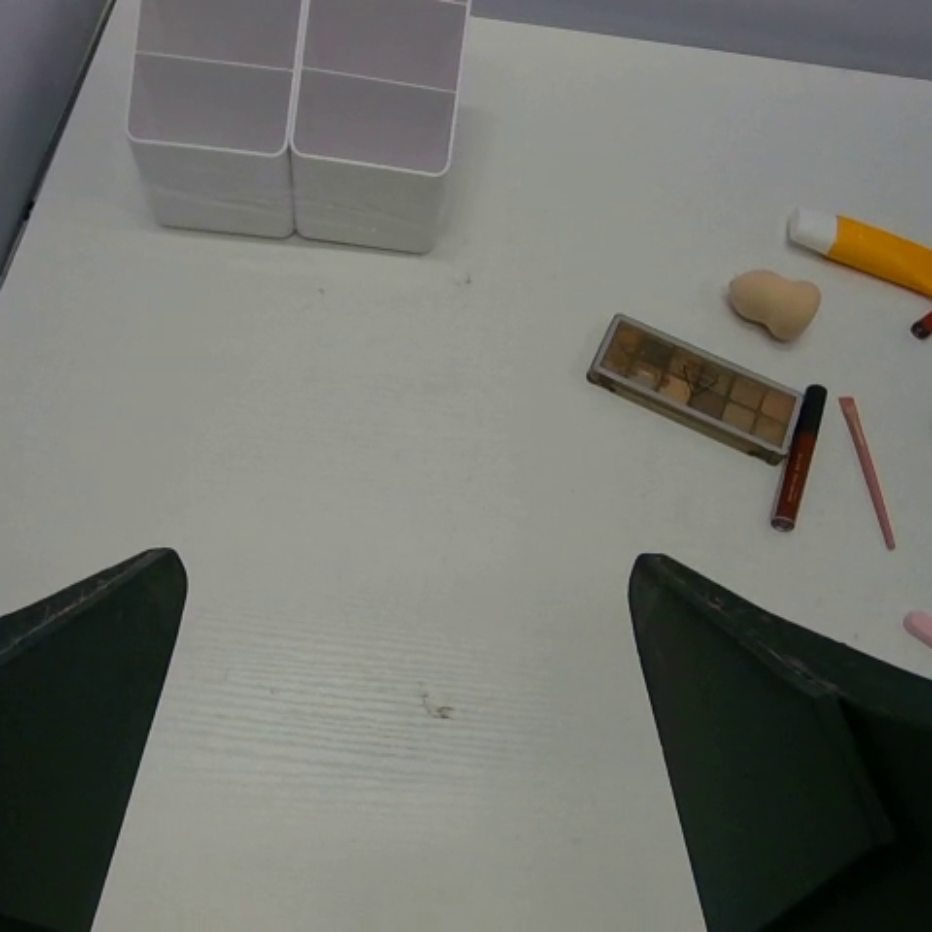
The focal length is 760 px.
To be level with the box near (305,117), the gripper must still advance 37.0 centimeters.
The sideways correction needed to align the end effector with the box near (305,117) is 7.4 centimeters left.
